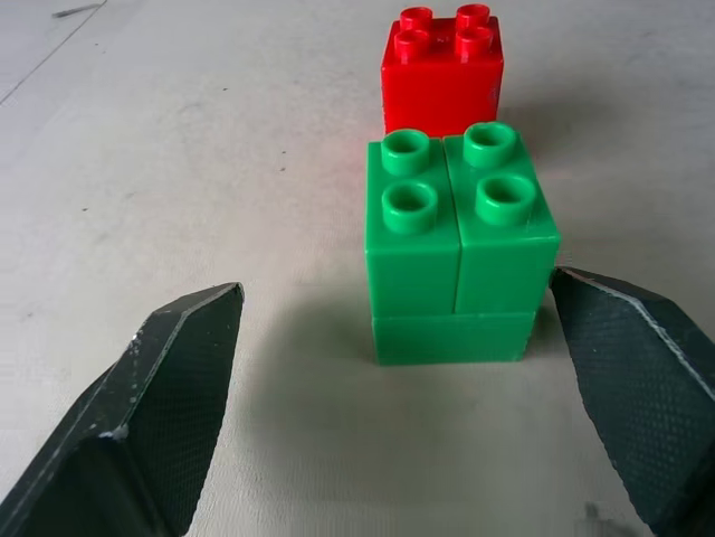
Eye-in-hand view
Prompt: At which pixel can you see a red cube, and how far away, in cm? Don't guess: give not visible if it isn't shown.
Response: [442, 68], 12cm

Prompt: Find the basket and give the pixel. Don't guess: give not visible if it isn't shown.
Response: not visible

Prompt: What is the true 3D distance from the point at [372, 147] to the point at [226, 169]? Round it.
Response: ~8cm.

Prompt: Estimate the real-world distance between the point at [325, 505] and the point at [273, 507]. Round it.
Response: ~1cm.

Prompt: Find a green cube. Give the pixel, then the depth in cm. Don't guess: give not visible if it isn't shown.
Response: [454, 242], 8cm

